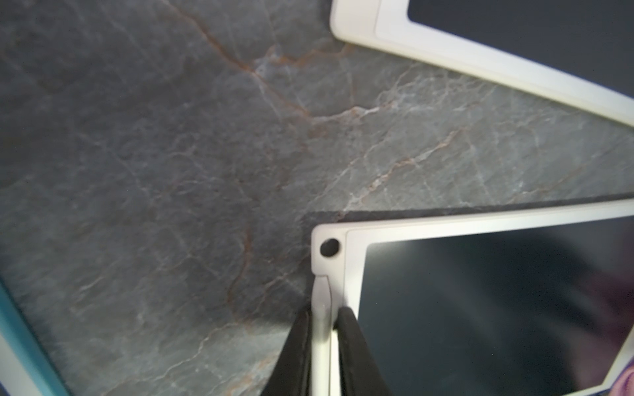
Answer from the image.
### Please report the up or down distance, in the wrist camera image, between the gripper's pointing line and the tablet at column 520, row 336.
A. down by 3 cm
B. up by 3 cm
A. down by 3 cm

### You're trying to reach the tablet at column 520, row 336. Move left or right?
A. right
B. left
A. right

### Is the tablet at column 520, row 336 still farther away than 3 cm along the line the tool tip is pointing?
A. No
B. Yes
A. No

